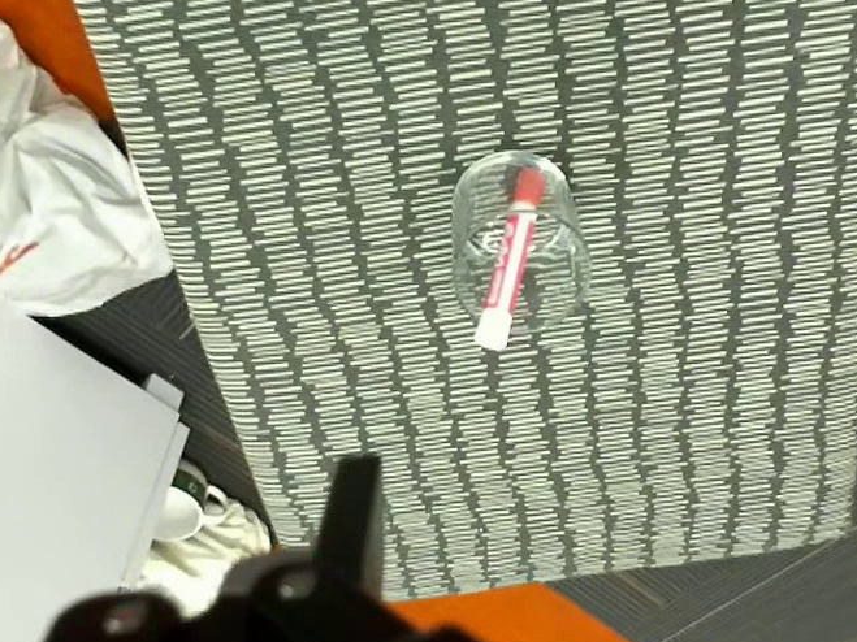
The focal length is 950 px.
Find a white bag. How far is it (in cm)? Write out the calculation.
Pixel: (42, 233)
Opposite edges: (8, 300), (42, 70)
Apparent size = √((42 - 8)² + (300 - 70)²) = 232 px
Actual size ≈ 26.9 cm
Distance = focal length · actual size / apparent size = 950 · 26.9 / 232 = 110.2 cm
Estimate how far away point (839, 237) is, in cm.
64.2
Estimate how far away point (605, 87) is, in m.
0.574
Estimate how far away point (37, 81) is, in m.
1.059
